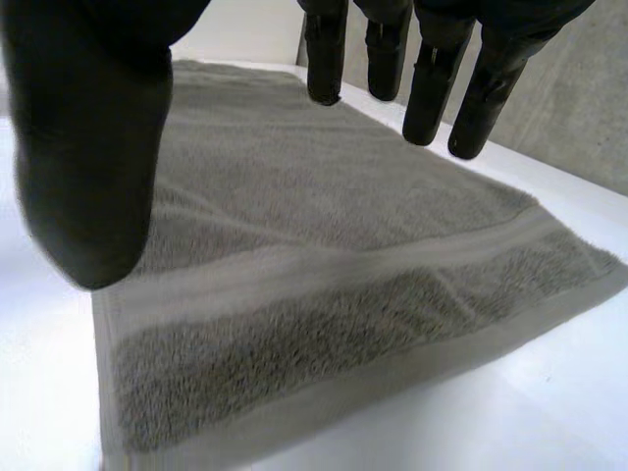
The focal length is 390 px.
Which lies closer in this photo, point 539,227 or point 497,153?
point 539,227

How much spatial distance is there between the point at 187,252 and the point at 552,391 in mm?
209

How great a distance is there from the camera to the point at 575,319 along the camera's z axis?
25.2 cm

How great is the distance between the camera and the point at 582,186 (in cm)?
57.7

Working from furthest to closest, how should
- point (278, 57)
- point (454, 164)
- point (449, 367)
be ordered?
point (278, 57), point (454, 164), point (449, 367)

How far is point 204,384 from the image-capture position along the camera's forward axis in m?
0.16

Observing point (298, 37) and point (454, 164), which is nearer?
point (454, 164)

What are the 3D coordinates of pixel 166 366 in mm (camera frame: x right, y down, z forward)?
(-60, 56, 161)

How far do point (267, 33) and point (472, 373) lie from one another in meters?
0.87

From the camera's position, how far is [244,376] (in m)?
0.17

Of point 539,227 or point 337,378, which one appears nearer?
point 337,378

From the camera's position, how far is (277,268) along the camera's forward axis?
0.23 metres

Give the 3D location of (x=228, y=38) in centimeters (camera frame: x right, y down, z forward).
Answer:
(-17.4, -40.8, 81.0)

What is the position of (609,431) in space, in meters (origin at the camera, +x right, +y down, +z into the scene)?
(0.143, 0.095, 0.183)

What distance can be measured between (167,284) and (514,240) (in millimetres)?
273

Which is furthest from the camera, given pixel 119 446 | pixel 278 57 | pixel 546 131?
pixel 278 57

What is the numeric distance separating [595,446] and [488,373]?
5.1cm

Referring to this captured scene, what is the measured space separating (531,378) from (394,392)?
81 mm

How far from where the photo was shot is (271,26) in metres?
0.87

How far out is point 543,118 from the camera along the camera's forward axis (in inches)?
24.68

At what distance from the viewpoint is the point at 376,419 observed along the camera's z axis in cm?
16.3

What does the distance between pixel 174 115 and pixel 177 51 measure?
42.7 centimetres

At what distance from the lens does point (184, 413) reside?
147mm
